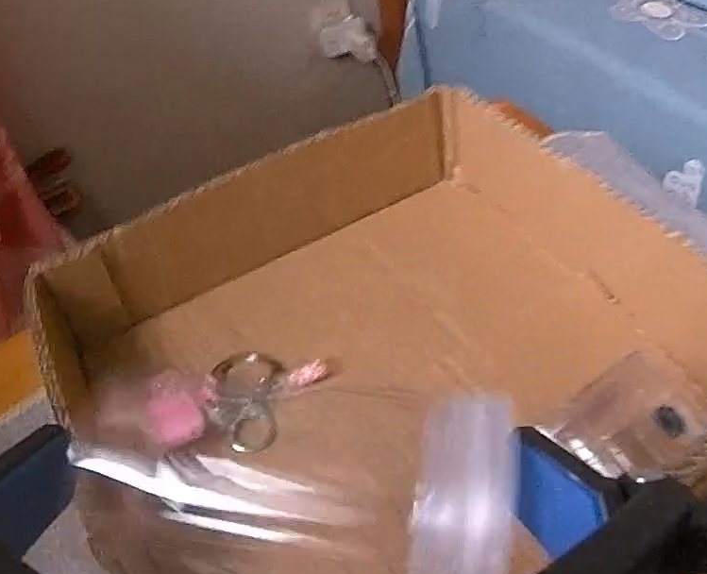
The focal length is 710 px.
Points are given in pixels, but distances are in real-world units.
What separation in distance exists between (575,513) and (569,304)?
238mm

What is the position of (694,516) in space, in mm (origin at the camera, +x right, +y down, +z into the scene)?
(50, 33, 89)

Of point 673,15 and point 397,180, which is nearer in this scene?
point 397,180

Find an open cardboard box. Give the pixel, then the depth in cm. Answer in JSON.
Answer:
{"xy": [485, 163], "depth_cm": 38.7}

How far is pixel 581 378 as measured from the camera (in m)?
0.304

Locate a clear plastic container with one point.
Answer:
[297,502]

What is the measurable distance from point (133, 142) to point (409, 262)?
35.94 inches

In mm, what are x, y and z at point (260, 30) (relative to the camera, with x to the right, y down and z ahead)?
(-157, -449, 1168)

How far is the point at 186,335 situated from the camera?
353 mm

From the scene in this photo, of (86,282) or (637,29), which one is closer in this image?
(86,282)

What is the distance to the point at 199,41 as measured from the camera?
3.663 ft

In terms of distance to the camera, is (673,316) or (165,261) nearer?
(673,316)

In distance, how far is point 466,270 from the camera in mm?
368

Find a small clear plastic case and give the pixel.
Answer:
(627, 407)

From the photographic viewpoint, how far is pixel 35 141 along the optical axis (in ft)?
3.450

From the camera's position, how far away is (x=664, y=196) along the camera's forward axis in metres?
0.419

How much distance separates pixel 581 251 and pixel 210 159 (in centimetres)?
102.6

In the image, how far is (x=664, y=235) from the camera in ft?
0.917

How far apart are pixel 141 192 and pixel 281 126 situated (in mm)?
295

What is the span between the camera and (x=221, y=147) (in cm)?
126.7
